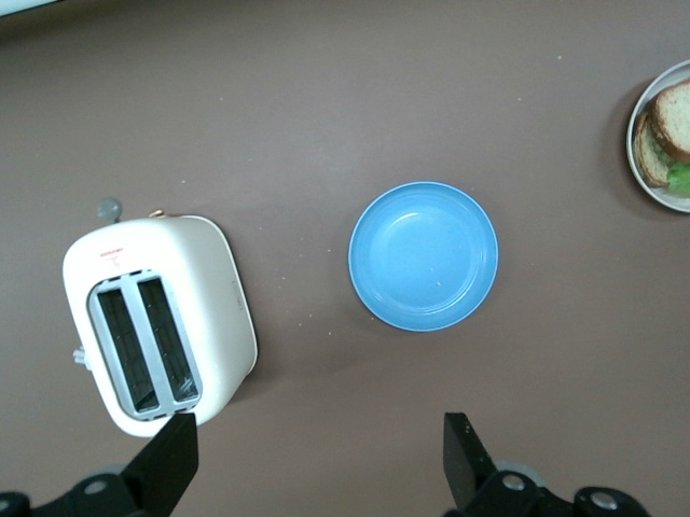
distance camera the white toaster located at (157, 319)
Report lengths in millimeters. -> 435 mm.
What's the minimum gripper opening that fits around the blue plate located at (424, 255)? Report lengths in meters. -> 0.20 m.
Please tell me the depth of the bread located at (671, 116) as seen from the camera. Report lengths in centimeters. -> 53 cm.
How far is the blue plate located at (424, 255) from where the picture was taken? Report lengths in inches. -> 22 in.
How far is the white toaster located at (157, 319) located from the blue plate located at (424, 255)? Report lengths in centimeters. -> 34 cm.
